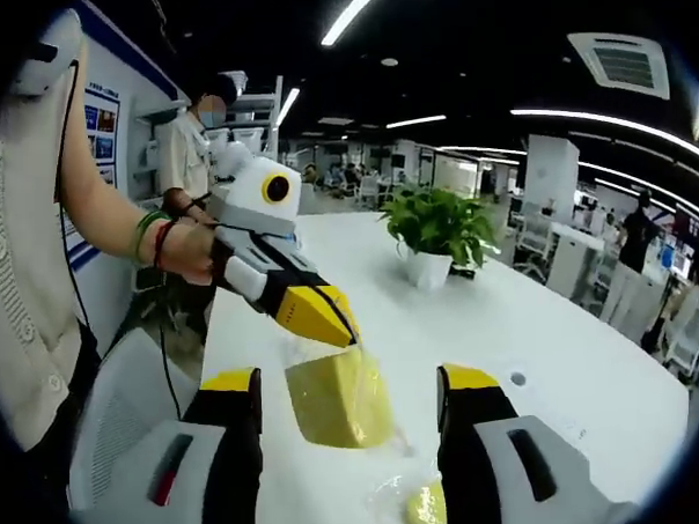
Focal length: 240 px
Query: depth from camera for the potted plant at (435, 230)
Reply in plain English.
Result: It's about 63.3 centimetres away.
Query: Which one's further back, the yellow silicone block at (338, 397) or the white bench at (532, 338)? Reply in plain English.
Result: Looks like the white bench.
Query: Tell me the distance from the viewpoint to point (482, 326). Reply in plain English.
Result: Estimated at 57.1 centimetres.
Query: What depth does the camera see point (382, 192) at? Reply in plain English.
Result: Roughly 566.2 centimetres from the viewpoint.
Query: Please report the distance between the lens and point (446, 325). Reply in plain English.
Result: 58.6 centimetres, roughly.
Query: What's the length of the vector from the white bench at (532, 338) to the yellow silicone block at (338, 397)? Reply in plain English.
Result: They're about 63.5 centimetres apart.
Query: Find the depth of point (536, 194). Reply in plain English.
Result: Estimated at 394.1 centimetres.
